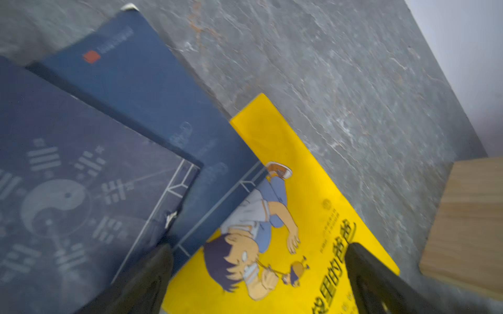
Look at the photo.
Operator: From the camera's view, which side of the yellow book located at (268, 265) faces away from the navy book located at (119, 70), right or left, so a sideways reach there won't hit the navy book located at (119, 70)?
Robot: right
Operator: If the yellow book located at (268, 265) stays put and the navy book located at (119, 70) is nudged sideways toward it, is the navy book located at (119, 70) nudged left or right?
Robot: right
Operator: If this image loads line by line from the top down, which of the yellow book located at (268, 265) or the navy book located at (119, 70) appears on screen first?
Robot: the navy book
